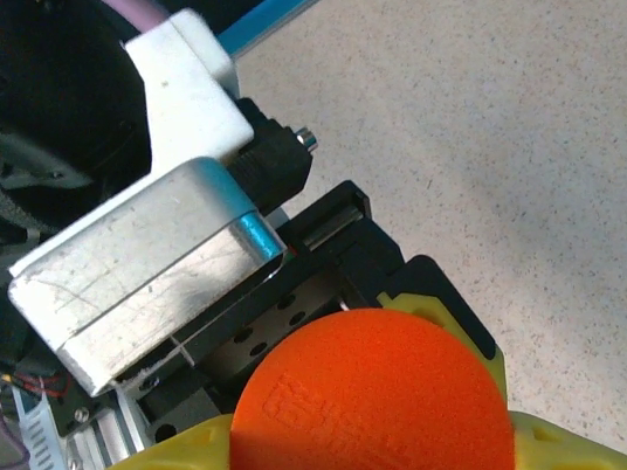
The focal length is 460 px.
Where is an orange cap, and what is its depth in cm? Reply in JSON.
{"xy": [371, 439], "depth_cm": 7.4}
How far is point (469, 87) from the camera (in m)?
0.523
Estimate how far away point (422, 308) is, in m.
0.138
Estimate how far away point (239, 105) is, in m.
0.095
